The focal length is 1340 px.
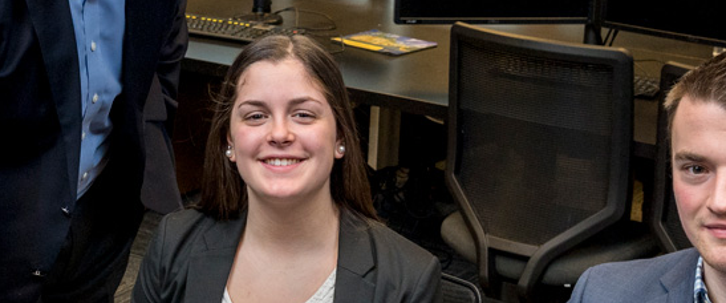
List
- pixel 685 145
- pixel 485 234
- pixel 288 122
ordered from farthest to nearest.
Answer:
1. pixel 485 234
2. pixel 288 122
3. pixel 685 145

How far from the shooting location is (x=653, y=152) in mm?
2875

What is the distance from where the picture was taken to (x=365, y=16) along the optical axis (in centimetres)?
403

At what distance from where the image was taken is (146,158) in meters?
2.22

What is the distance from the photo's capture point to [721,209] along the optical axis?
1.42 m

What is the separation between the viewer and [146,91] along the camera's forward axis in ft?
7.15

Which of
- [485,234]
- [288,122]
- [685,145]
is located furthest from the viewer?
[485,234]

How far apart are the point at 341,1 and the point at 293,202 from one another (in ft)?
8.01

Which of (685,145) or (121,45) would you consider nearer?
(685,145)

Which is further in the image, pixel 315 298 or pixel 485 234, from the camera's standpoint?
pixel 485 234

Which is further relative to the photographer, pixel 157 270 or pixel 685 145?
pixel 157 270

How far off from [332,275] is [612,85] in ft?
3.42

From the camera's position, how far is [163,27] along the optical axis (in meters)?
2.15

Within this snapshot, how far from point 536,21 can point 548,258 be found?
88 centimetres

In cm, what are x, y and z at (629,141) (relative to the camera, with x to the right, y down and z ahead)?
(55, -2, 277)

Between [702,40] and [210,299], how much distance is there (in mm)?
1865

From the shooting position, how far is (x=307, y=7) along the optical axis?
4.14 meters

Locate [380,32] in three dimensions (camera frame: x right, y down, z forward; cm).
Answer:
(5, -34, 380)

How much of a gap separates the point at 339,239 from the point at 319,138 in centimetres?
15

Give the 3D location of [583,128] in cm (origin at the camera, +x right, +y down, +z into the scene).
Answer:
(46, -5, 281)

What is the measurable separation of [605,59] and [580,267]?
1.58 feet

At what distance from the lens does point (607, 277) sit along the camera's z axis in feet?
5.34

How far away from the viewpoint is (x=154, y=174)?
2248 millimetres
